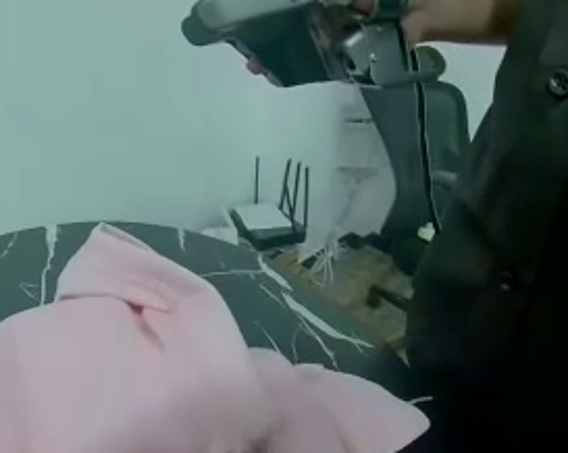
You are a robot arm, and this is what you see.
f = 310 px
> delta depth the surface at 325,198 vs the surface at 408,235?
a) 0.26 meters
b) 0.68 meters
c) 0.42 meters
a
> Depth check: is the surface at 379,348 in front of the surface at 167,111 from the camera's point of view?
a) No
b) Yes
b
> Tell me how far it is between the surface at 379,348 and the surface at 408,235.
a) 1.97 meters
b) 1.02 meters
b
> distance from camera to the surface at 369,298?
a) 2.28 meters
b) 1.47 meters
b
